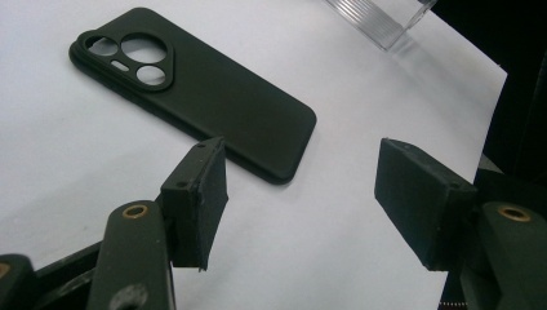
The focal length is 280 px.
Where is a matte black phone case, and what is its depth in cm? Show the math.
Position in the image: (213, 98)
Endpoints: (96, 28), (302, 152)
Size in pixels = √((302 − 96)² + (152 − 28)²) = 240 px
True size ≈ 16.1 cm
Distance = focal length × true size / size in pixels = 280 × 16.1 / 240 = 18.8 cm
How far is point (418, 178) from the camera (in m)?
0.082
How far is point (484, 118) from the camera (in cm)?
35.9
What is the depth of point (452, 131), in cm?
31.3
